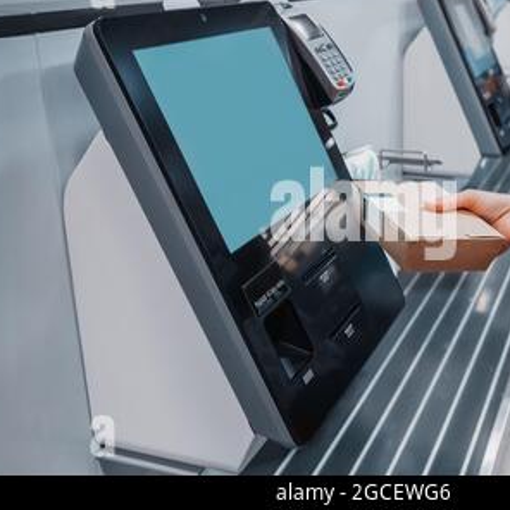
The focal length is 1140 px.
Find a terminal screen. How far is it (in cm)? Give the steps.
Pixel: (240, 128)
Endpoints: (192, 40), (285, 214)
Apparent size = sqrt((285 - 192)^2 + (214 - 40)^2) = 197 px
True size: about 27.0 cm
Depth = focal length * true size / apparent size = 1140 * 27.0 / 197 = 156.2 cm
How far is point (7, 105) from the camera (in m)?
1.423
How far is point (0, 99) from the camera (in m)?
1.413
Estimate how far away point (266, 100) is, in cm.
166.0
